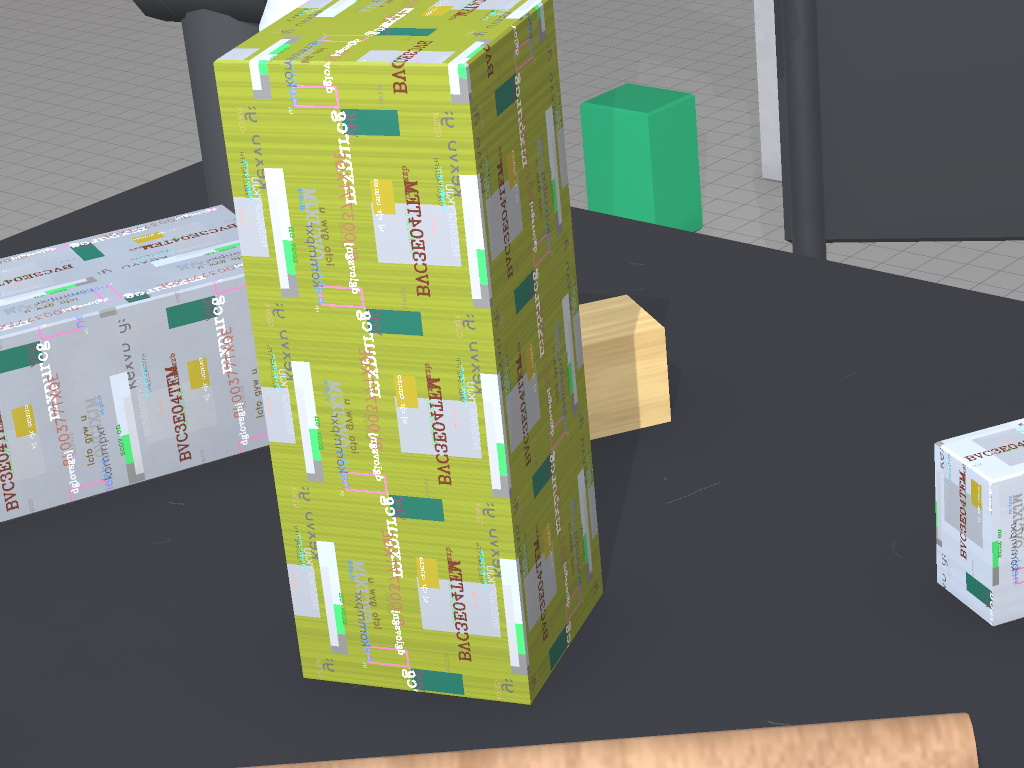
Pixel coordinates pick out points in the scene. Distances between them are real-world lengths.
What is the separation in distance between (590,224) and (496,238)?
421 millimetres

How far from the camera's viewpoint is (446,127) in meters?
0.618

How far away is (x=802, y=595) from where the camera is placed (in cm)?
73.2

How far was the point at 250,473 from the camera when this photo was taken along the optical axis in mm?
849

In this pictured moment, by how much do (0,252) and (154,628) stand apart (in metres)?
0.389

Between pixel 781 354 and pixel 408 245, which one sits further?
pixel 781 354

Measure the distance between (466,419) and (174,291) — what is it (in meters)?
0.212

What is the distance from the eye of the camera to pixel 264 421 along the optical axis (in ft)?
2.836

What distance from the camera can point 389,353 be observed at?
2.142ft

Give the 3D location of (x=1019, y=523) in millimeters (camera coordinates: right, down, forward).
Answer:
(150, 41, 693)

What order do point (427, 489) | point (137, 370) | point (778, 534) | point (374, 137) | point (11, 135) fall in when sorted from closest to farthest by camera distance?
point (374, 137) → point (427, 489) → point (778, 534) → point (137, 370) → point (11, 135)

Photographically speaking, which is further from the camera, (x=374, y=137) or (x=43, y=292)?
(x=43, y=292)

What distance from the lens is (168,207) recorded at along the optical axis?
3.705 feet

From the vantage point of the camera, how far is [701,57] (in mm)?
4477

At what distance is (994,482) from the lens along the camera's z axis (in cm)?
68.4

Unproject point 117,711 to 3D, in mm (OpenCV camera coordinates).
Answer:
(-119, 98, 706)
